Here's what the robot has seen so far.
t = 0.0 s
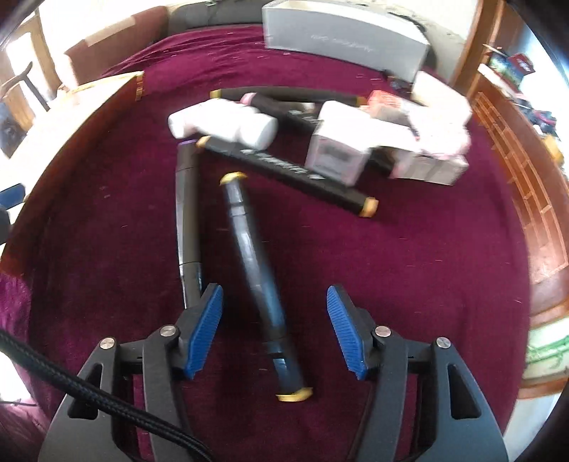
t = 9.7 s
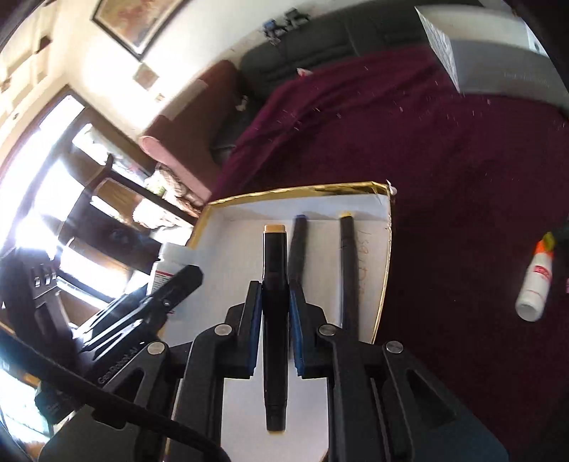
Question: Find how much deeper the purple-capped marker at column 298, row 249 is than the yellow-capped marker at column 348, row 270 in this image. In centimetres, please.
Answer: Roughly 3.6cm farther from the camera.

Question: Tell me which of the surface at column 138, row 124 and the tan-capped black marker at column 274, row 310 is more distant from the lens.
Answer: Farther: the surface at column 138, row 124

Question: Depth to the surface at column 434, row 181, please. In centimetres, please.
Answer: 16.0cm or so.

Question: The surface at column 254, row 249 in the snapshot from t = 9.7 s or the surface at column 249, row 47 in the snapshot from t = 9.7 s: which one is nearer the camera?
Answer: The surface at column 254, row 249 in the snapshot from t = 9.7 s is the nearer one.

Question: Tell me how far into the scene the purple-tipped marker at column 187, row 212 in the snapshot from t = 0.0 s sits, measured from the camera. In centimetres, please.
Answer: Estimated at 12.8cm.

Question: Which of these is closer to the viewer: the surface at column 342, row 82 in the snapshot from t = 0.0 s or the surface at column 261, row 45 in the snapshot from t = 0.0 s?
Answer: The surface at column 342, row 82 in the snapshot from t = 0.0 s is closer.

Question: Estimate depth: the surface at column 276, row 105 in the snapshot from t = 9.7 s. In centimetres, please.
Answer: That's 43.3cm.

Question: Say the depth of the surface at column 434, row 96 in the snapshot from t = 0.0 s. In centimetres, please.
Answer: 21.6cm, roughly.

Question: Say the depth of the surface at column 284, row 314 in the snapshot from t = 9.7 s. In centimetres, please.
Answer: Close to 11.7cm.

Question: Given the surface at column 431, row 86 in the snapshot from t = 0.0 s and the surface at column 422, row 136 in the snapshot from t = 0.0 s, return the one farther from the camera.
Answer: Looks like the surface at column 431, row 86 in the snapshot from t = 0.0 s.

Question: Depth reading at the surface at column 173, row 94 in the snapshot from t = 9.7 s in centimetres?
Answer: Approximately 169.4cm.

